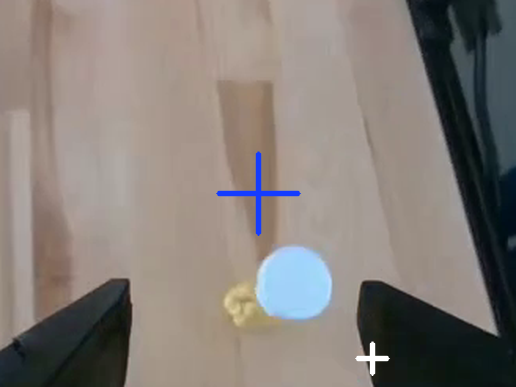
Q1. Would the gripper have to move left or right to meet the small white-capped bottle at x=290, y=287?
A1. right

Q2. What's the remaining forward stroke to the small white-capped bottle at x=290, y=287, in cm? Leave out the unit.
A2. 6.2

